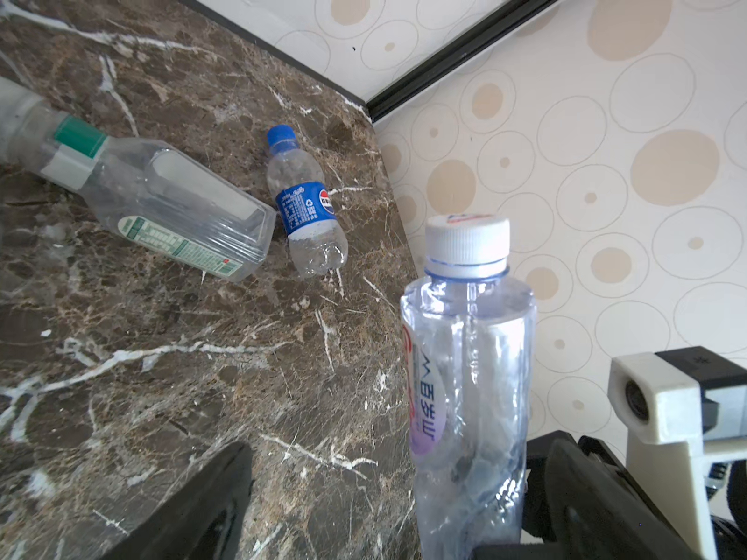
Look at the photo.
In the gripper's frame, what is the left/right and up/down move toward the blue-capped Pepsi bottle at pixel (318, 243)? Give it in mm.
The gripper should go 79 mm left and 27 mm down.
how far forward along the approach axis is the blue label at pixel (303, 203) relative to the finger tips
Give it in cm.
That'd be 26.7 cm.
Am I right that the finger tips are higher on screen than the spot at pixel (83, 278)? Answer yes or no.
No.
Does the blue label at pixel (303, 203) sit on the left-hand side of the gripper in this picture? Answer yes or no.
yes
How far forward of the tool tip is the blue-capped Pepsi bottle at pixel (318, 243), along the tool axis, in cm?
Roughly 24.8 cm ahead of the tips.
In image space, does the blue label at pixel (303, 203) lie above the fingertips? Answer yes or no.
Yes.
